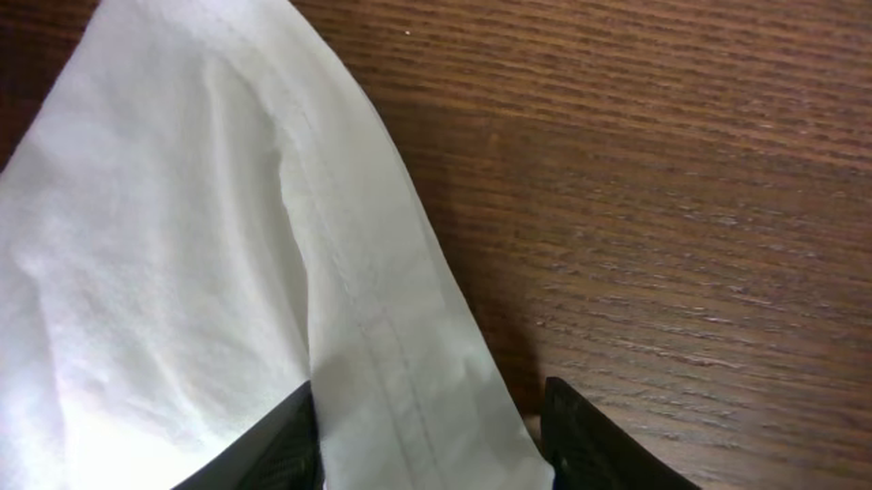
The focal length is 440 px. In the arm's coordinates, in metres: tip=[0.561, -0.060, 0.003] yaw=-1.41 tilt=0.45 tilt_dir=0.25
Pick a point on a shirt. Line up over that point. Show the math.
Shirt: pixel (395, 354)
Spot straight below the gripper: (434, 398)
Gap right in the image ≈ -0.009 m
Gap up in the image ≈ 0.009 m
Image right, in the arm's axes = (cos(yaw), sin(yaw)) = (cos(-1.41), sin(-1.41)) = (0.160, -0.987)
Image up, in the arm's axes = (-sin(yaw), cos(yaw)) = (0.987, 0.160)
Move = gap right × image right + gap up × image up = -0.009 × (0.160, -0.987) + 0.009 × (0.987, 0.160) = (0.007, 0.010) m
Target = tip + move = (0.561, -0.060) + (0.007, 0.010) = (0.568, -0.050) m
Length of the move = √(0.007² + 0.010²) = 0.012 m
Lined up before the move (within 0.02 m)? 0.012 < 0.02, so yes
